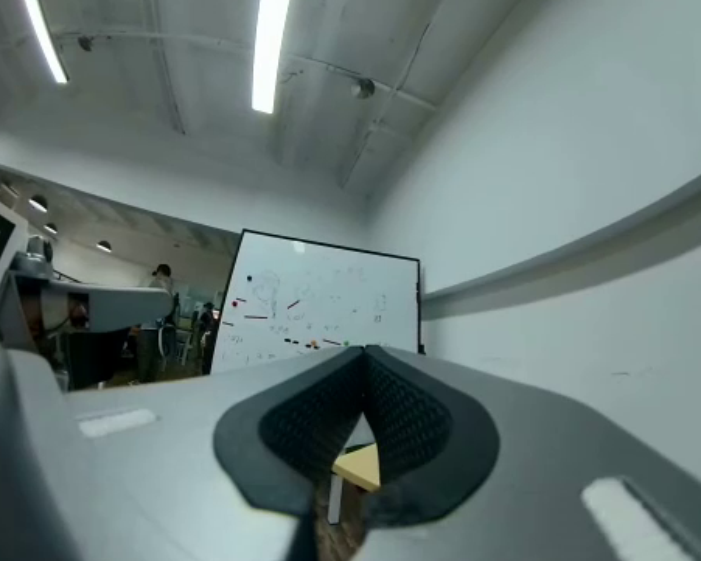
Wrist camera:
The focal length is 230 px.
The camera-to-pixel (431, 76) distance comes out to 4 ft.
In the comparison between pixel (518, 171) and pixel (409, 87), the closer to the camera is pixel (518, 171).
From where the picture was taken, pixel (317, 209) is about 10 ft away.
